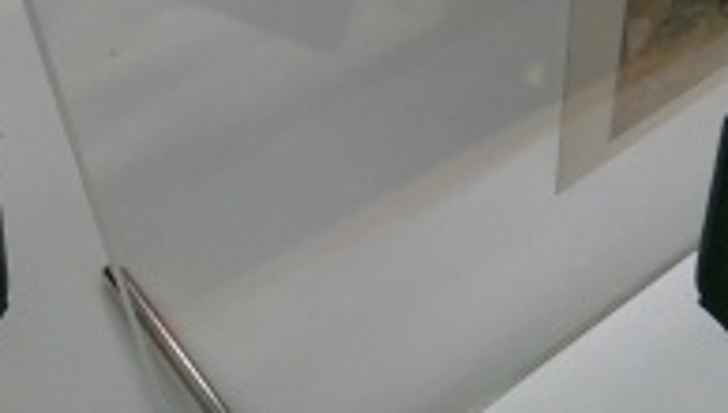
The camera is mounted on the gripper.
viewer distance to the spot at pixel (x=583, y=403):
18.2 centimetres
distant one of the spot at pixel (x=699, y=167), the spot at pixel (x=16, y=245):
the spot at pixel (x=699, y=167)
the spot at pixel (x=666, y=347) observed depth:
19.3 centimetres
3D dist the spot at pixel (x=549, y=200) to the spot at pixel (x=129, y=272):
10.5 centimetres
